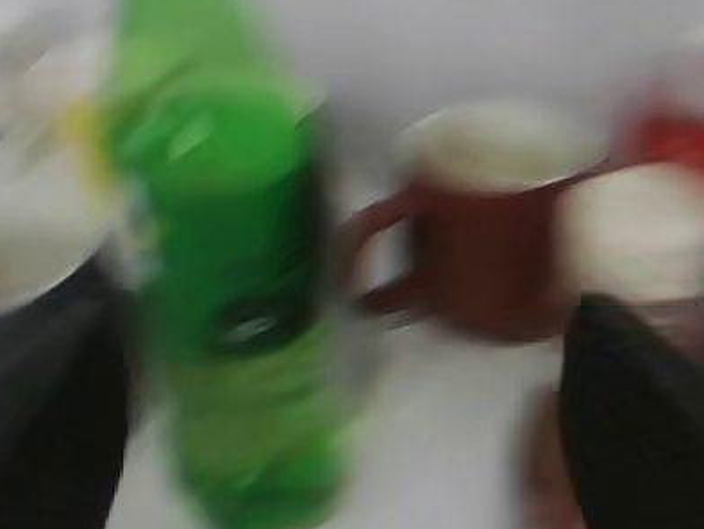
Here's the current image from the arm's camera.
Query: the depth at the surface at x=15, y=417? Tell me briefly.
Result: 9.0cm from the camera.
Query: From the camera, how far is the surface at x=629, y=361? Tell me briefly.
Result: I'd say 10.0cm.
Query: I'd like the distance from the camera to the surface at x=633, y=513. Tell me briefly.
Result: Somewhere near 10.0cm.
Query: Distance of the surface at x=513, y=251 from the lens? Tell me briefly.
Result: That's 35.5cm.
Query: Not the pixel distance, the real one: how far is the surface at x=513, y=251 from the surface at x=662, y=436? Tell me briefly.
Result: Just about 26.8cm.
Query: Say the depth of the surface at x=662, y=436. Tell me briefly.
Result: The depth is 9.1cm.
